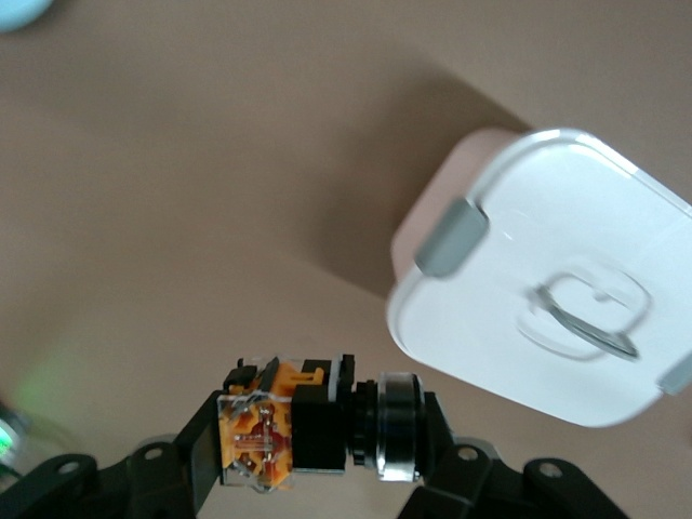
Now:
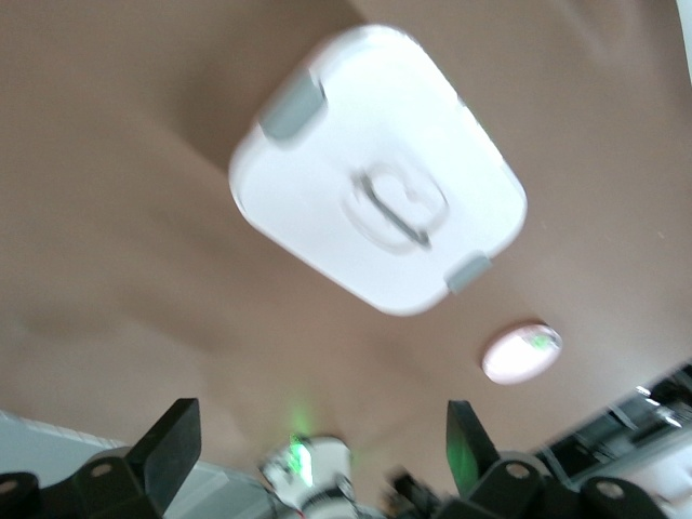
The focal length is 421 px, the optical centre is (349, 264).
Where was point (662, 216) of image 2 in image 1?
out of view
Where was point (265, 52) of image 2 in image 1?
[394, 166]
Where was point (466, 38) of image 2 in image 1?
[621, 90]
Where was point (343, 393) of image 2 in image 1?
hidden
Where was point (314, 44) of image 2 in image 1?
[444, 146]
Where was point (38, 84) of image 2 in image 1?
[192, 249]
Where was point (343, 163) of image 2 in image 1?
[514, 280]
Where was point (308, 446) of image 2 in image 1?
out of view
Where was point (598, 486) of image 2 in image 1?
on the gripper
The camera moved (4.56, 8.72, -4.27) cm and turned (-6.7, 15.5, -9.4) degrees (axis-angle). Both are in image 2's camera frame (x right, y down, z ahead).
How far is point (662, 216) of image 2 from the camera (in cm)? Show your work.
Same point in image 1: out of view, so can't triangulate
Depth: about 80.9 cm
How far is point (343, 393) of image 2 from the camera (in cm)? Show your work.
Same point in image 1: hidden, so can't triangulate
Depth: about 92.7 cm
